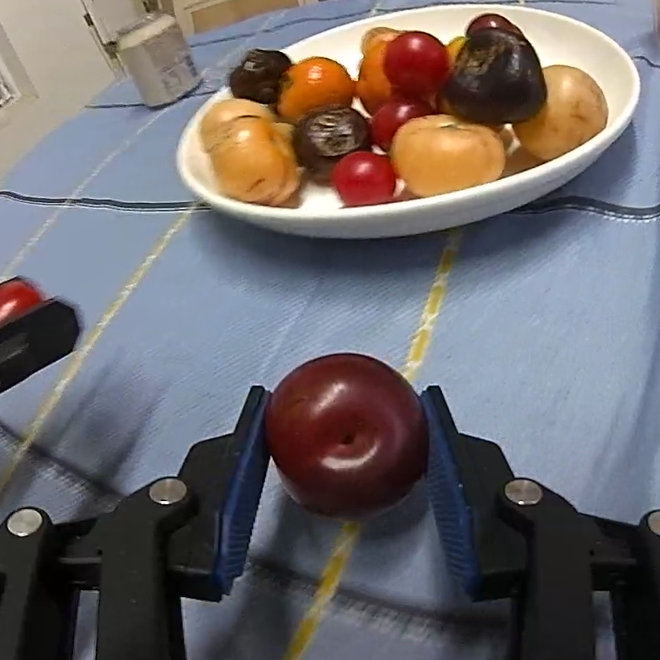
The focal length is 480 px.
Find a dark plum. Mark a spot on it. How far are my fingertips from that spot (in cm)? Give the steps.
Where the fingertips would meet: pixel (347, 414), depth ≈ 12.9 cm
Dark plum: pixel (347, 436), depth ≈ 9.9 cm
Ahead = object depth − fingertip depth = 9.9 − 12.9 = -3.0 cm
Right of the fingertips ≈ 0.0 cm
Down from the fingertips ≈ -0.4 cm
Distance = √(ahead² + right² + down²) = √((-3.0)² + 0.0² + (-0.4)²) = 3.0 cm
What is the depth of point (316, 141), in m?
0.221
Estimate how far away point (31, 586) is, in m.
0.049
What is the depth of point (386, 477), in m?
0.097
